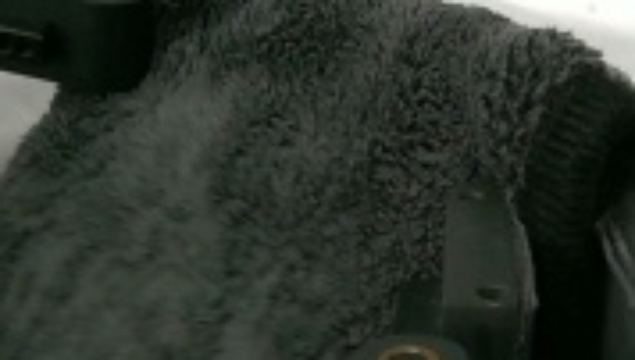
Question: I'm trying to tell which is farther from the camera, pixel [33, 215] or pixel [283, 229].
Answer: Pixel [33, 215].

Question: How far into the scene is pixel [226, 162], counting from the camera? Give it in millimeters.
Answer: 147 millimeters.

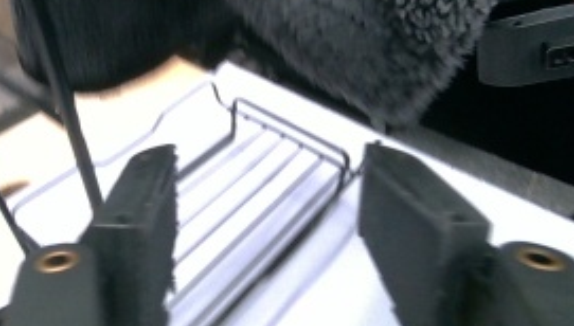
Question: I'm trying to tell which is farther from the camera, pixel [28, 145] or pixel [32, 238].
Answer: Pixel [28, 145].

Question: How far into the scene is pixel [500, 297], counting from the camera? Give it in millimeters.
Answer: 68 millimeters.

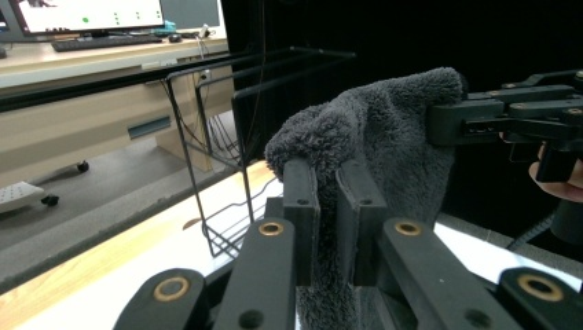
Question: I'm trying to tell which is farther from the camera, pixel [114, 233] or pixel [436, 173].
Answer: Pixel [114, 233].

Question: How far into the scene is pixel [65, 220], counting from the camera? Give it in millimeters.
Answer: 1423 millimeters.

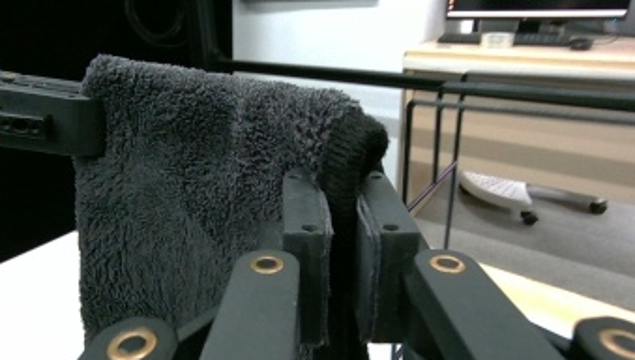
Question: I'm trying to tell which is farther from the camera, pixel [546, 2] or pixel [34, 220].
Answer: Pixel [546, 2].

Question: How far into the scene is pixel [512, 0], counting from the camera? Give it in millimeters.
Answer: 1602 millimeters.

